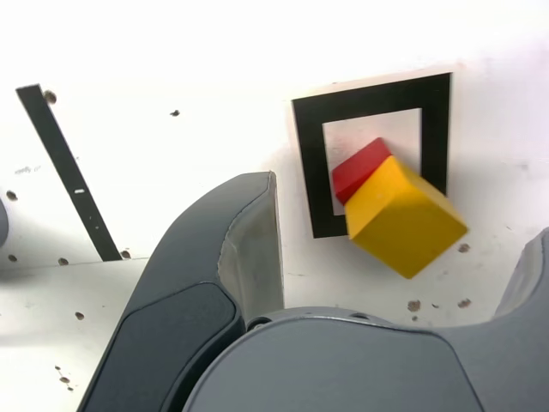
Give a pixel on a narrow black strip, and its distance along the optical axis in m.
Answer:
(68, 170), 0.258 m

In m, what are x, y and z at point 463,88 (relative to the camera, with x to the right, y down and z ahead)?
(0.117, -0.072, 0.202)

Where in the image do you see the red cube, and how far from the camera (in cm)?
(360,168), 20.4 cm

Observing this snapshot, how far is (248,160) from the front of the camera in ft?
0.782

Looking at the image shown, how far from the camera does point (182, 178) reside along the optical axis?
0.823 ft

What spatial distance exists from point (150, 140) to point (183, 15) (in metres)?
0.085

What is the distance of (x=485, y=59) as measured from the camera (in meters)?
0.194

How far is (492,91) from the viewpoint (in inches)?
7.91

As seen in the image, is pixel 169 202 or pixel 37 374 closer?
pixel 169 202

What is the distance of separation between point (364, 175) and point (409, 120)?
5.5 cm

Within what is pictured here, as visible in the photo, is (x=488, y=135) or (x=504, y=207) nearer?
(x=488, y=135)

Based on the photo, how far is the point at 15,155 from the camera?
0.258m

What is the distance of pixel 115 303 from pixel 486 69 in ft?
1.149

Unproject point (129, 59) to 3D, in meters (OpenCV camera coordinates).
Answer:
(-0.093, -0.095, 0.216)

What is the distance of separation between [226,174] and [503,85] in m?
0.185

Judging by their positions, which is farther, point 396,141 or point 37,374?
point 37,374

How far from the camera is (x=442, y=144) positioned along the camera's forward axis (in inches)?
8.61

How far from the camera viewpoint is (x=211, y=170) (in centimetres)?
24.5

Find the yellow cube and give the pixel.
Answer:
(405, 215)

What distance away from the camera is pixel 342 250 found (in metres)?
0.264
